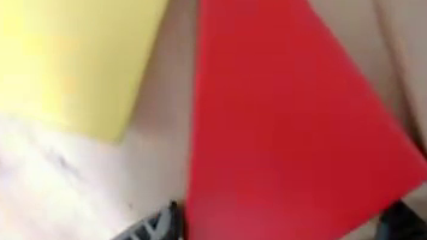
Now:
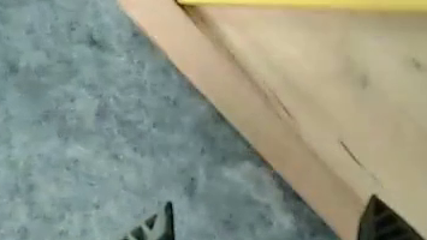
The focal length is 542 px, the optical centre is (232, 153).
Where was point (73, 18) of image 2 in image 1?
out of view
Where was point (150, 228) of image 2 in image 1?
on the gripper
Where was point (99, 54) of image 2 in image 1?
out of view
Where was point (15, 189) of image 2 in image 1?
out of view
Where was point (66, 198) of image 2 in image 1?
out of view
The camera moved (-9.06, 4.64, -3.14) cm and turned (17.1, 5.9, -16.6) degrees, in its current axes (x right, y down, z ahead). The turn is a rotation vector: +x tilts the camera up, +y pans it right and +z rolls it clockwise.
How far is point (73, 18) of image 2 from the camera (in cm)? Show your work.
In image 1: out of view, so can't triangulate
Depth ≈ 13.3 cm
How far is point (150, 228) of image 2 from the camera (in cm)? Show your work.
In image 1: it moves with the camera, so can't triangulate
Depth ≈ 11.5 cm
